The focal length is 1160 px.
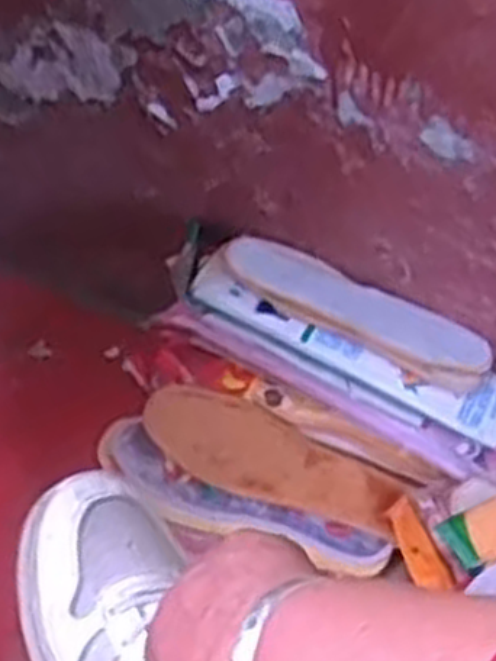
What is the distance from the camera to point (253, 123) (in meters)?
0.958

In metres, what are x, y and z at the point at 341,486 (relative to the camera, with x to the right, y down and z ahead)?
(0.078, 0.130, 0.951)

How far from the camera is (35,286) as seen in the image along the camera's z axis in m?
1.203

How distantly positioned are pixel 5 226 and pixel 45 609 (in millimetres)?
702

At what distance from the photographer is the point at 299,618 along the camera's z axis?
39.0 centimetres

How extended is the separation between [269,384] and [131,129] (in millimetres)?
250

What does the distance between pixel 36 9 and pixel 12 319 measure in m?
0.321

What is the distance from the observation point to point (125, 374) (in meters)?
1.102

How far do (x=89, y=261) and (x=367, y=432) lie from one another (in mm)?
367

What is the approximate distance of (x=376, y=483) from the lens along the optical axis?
3.130ft

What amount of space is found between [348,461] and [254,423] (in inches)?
3.40

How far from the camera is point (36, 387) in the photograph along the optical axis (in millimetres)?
1111

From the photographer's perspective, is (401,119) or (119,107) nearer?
(401,119)

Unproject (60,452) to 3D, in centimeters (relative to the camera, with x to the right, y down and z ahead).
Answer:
(-16.7, 11.0, 104.1)

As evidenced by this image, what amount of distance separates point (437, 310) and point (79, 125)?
35.7cm

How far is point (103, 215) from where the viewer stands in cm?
112.5

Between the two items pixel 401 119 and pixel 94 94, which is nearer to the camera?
pixel 401 119

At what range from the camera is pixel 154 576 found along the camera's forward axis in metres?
0.573

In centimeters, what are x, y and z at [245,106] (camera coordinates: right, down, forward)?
(-0.1, -17.8, 95.0)

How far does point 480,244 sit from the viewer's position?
940mm
